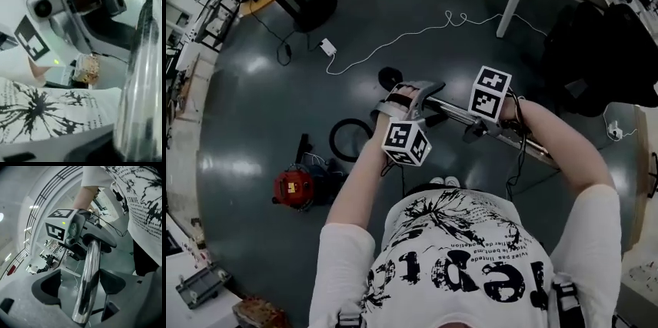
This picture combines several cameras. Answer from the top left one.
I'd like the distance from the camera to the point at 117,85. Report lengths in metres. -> Approximately 1.96 m
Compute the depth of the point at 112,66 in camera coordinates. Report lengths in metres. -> Approximately 2.30 m
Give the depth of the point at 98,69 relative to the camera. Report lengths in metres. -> Approximately 2.93 m
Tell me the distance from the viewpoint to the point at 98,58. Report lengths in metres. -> Approximately 3.17 m
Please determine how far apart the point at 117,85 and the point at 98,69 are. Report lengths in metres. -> Approximately 1.04 m
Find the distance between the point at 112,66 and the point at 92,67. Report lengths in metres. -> Approximately 0.68 m
